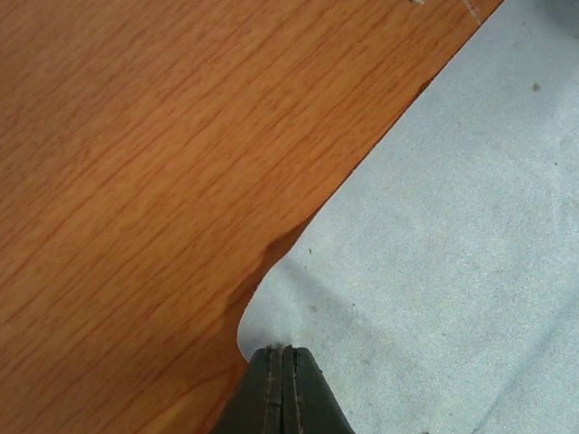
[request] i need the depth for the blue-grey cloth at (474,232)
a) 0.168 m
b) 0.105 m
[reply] b
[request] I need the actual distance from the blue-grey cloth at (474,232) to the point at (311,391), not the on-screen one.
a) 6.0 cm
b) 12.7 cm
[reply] a
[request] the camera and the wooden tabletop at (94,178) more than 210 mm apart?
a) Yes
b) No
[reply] b
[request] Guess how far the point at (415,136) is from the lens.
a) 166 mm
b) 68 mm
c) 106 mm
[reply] c
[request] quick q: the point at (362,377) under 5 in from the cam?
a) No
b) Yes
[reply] b
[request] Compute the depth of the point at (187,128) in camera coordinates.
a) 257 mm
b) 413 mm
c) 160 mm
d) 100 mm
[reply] d
